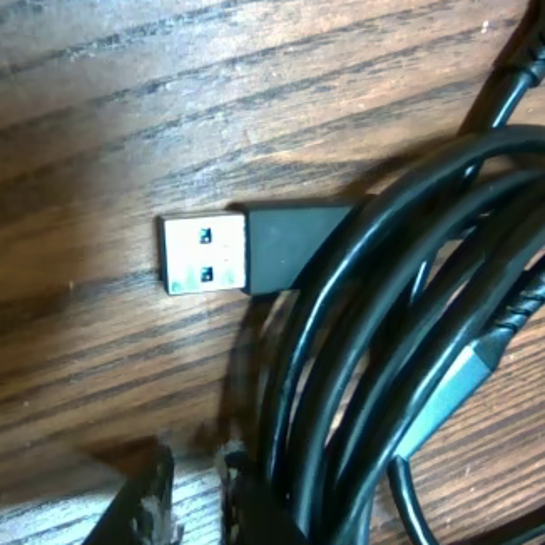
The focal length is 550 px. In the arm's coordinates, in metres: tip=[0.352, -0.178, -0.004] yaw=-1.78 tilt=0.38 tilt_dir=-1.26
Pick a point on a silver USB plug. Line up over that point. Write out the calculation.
Silver USB plug: pixel (201, 238)
Spot straight below the gripper: (190, 459)
Error right in the image ≈ 0.001 m
Error up in the image ≈ 0.042 m
Image right, in the arm's axes = (cos(yaw), sin(yaw)) = (cos(-1.78), sin(-1.78)) = (-0.208, -0.978)
Image up, in the arm's axes = (-sin(yaw), cos(yaw)) = (0.978, -0.208)
Move = error right × image right + error up × image up = 0.001 × (-0.208, -0.978) + 0.042 × (0.978, -0.208) = (0.041, -0.010) m
New position = tip + move = (0.352, -0.178) + (0.041, -0.010) = (0.393, -0.188) m
Length of the move = √(0.041² + (-0.010)²) = 0.042 m
Already lined up (within 0.02 m)? 0.042 ≥ 0.02, so no
